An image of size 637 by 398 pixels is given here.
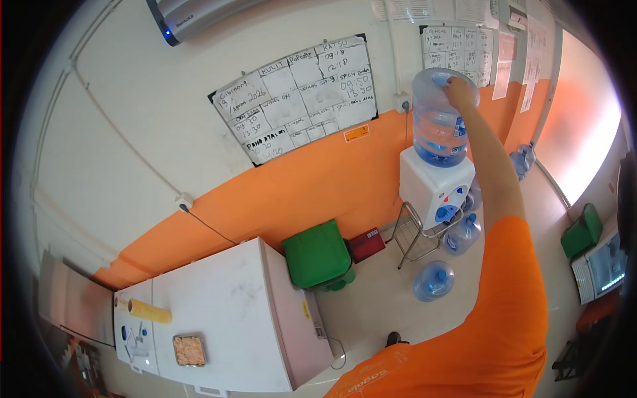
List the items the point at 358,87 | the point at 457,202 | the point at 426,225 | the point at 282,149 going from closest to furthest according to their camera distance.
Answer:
1. the point at 358,87
2. the point at 282,149
3. the point at 457,202
4. the point at 426,225

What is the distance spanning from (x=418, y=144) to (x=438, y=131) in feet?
0.589

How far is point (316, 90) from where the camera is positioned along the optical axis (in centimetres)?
67.2

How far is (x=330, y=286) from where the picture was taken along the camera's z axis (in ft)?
4.915

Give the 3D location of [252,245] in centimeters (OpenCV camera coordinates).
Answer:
(-37.3, 23.3, 102.7)

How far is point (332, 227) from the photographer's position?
1332mm

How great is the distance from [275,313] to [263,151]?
727mm

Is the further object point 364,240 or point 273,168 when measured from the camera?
point 364,240

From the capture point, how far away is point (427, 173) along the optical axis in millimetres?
800

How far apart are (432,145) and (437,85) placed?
263 millimetres

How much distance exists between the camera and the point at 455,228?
1.231 metres

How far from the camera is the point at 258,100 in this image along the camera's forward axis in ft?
2.075

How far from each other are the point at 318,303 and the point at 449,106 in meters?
1.599

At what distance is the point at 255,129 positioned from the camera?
0.720 m

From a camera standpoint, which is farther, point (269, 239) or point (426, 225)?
point (269, 239)

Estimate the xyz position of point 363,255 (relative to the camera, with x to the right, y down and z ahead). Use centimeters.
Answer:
(34.5, 44.3, 163.3)

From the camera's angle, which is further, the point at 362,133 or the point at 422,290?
the point at 422,290

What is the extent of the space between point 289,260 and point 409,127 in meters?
1.067

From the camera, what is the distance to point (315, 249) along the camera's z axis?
1286 mm

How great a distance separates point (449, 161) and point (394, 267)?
1.067 metres

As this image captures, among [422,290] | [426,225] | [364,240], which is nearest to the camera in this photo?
[426,225]

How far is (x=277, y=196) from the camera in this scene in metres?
1.042

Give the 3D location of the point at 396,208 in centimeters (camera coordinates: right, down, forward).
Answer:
(57.8, 5.0, 151.8)
